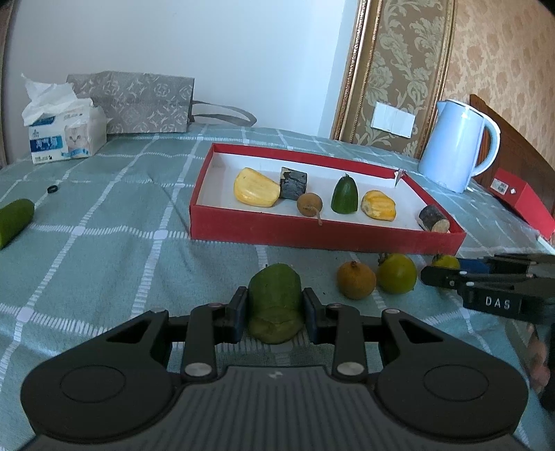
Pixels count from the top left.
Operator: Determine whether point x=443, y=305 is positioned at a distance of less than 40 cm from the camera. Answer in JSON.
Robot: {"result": true}
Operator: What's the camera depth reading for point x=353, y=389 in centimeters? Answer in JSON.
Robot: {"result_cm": 5.2}
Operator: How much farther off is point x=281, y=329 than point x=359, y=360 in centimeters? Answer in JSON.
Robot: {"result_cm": 6.7}
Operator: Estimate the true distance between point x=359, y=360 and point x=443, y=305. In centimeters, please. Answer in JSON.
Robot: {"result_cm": 19.4}
